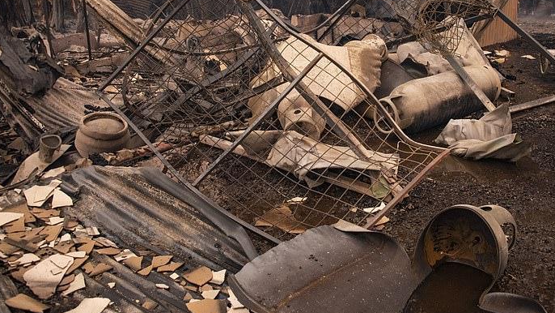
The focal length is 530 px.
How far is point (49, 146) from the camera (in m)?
3.889
